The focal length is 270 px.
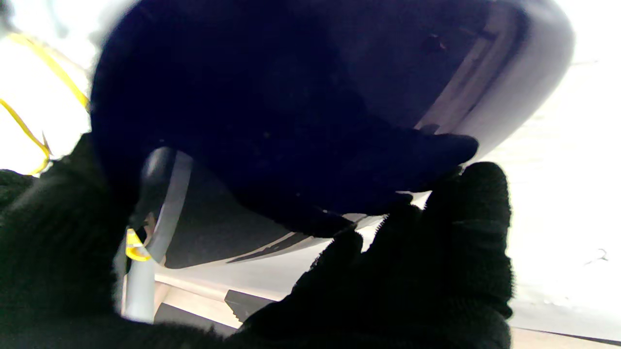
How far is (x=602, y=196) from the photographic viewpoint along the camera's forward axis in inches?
5.38

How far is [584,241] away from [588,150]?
90 mm

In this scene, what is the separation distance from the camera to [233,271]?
431 millimetres

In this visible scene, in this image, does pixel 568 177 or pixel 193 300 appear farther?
pixel 193 300

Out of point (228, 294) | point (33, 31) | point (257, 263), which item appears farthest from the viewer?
point (228, 294)

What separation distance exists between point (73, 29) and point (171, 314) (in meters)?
0.598

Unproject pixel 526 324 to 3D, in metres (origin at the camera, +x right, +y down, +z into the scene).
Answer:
(0.257, 0.176, 0.310)

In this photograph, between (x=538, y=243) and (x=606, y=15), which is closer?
(x=606, y=15)

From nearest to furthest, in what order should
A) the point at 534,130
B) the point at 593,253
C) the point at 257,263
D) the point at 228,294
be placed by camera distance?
the point at 534,130 → the point at 593,253 → the point at 257,263 → the point at 228,294

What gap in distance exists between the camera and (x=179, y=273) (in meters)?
0.532

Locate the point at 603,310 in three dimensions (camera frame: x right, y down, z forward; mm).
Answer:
(273, 125, 239)

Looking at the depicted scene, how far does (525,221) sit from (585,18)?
12.5 cm

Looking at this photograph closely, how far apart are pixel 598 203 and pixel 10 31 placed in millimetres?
339

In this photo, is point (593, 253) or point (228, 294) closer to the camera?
point (593, 253)

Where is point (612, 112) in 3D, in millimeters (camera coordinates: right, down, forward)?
(122, -26, 104)

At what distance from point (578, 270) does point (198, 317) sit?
0.595 metres

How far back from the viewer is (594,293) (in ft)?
0.716

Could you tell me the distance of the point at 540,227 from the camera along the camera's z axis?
168 mm

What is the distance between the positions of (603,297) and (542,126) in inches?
8.61

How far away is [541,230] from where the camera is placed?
0.170 meters

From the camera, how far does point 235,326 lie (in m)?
0.504

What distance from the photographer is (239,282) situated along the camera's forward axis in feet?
1.576

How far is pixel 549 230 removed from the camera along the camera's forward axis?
0.552 ft
